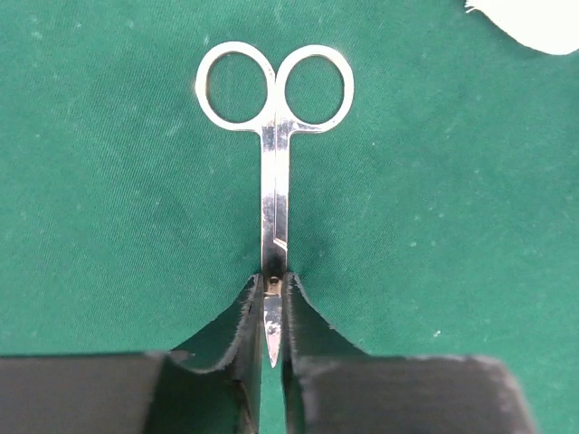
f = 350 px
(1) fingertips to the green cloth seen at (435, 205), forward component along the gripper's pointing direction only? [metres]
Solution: 0.015 m
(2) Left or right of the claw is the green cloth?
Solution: right
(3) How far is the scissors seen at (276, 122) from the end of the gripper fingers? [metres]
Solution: 0.064 m
